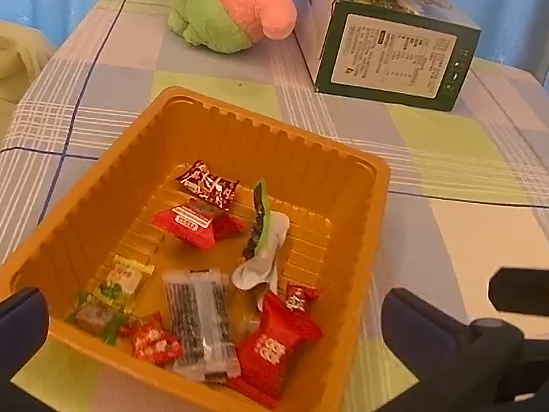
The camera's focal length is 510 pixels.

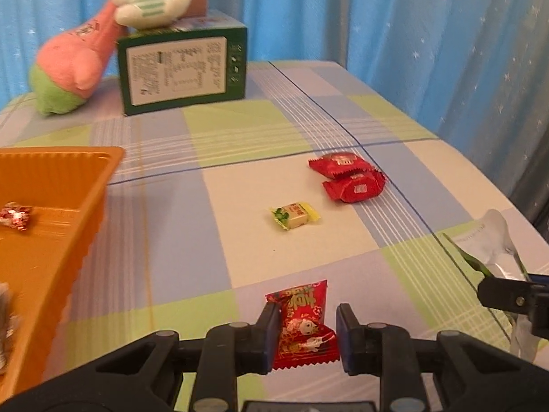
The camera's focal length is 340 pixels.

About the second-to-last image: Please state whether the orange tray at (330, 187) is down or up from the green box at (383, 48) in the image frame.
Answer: Down.
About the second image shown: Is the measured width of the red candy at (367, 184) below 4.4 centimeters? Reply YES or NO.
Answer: YES.
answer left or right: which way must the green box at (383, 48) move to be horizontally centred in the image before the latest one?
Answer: Left.
